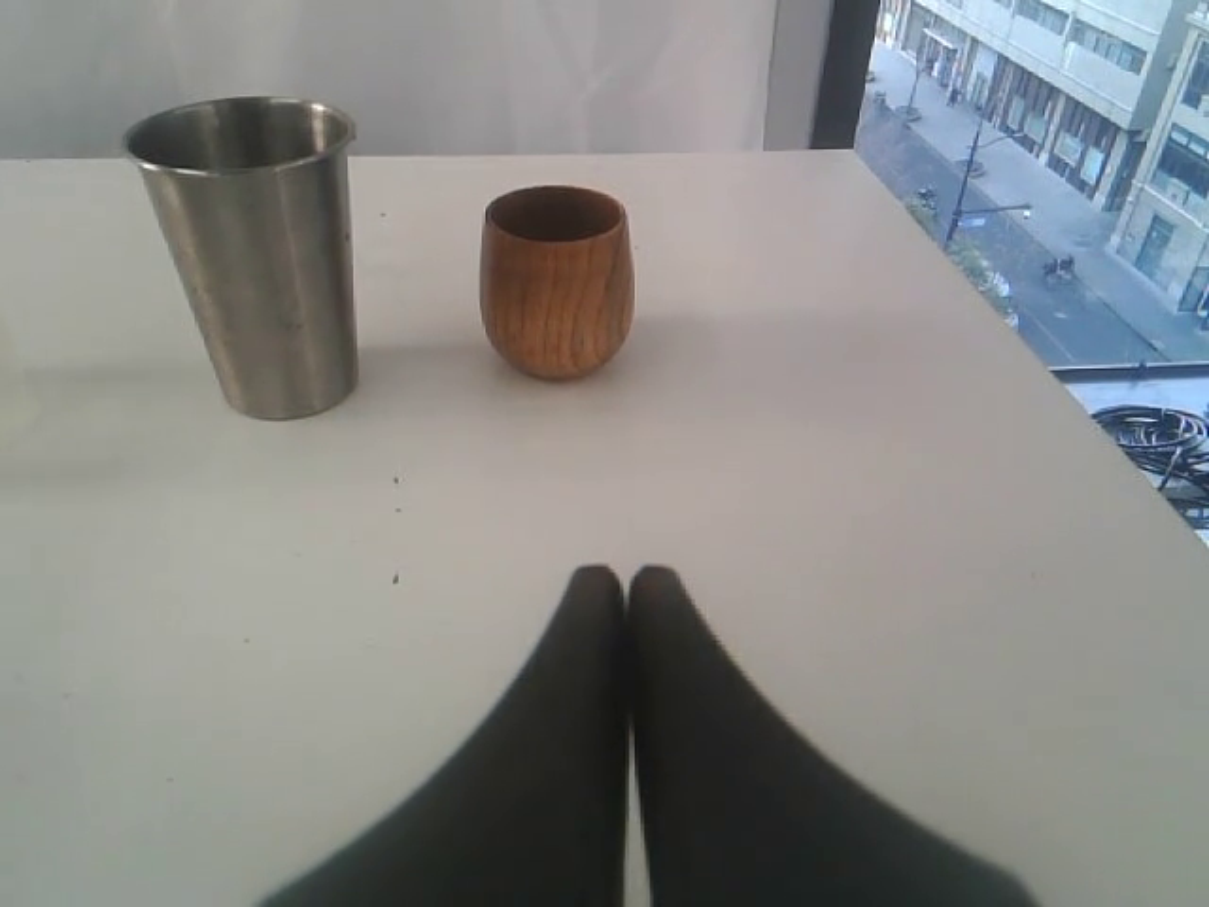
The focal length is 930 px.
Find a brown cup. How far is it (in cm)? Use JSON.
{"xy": [556, 274], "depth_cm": 43.3}
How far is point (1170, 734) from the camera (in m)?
0.321
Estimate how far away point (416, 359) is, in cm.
49.6
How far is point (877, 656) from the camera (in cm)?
34.2
